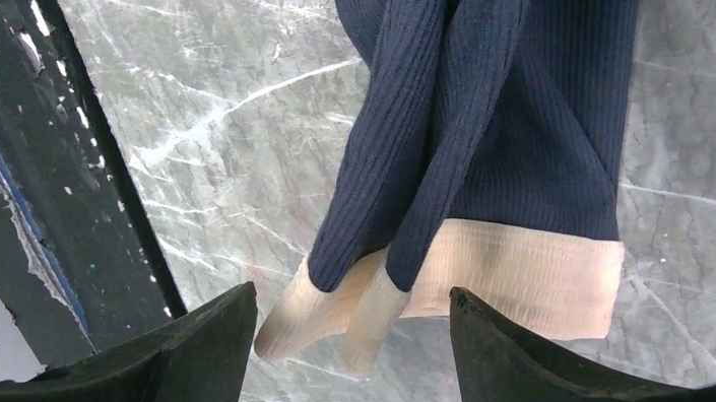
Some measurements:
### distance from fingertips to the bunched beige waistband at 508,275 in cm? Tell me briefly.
Measured from the fingertips, the bunched beige waistband at 508,275 is 5.7 cm away.

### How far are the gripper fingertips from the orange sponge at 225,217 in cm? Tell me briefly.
I don't see an orange sponge.

